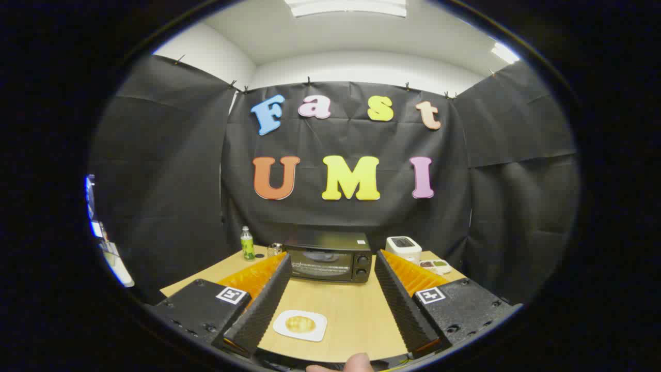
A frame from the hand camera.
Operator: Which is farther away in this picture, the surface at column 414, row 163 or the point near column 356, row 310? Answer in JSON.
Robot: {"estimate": "surface at column 414, row 163"}
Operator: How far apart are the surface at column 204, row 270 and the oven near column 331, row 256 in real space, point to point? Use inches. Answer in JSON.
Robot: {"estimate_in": 24.0}
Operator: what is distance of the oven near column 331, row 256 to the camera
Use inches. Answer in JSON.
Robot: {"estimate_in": 22.1}
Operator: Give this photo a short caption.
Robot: Gripper's view of a tabletop kitchen setup
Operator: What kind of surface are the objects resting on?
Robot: a light wooden table
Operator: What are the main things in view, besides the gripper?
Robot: toaster oven, green bottle, white appliance, small plate, colourful letters, fingertips
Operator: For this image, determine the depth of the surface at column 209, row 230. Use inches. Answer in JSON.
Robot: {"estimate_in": 33.7}
